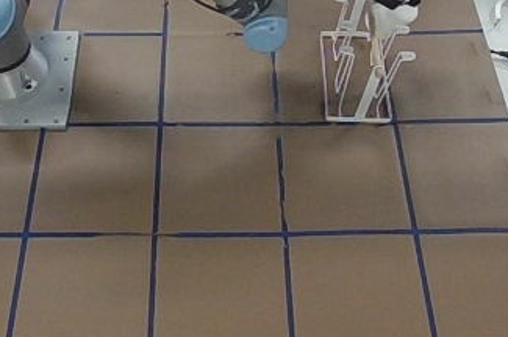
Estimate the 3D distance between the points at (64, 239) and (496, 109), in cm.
89.9
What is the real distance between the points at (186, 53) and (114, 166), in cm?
31.0
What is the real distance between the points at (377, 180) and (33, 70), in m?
0.717
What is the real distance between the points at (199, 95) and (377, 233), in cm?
45.6
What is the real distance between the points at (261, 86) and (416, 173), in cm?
35.9
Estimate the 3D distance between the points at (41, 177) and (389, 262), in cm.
67.5
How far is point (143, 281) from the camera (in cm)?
101.9
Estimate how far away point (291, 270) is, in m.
1.026
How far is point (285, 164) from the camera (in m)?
1.132
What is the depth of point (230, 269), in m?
1.029
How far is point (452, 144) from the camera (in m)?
1.149
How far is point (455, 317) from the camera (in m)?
0.980
